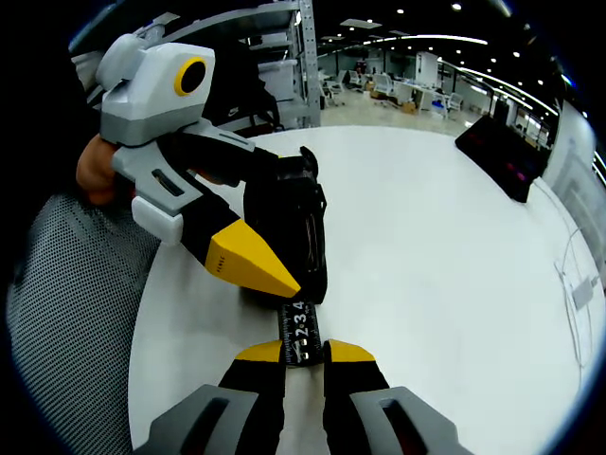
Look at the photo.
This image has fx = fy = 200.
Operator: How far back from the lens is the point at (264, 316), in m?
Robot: 0.141 m
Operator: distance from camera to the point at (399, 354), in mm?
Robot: 111 mm
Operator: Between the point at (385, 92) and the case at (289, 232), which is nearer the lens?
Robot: the case at (289, 232)
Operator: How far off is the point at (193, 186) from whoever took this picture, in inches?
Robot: 4.0 in
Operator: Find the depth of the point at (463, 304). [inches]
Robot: 4.9 in
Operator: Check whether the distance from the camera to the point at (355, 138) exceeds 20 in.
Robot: no
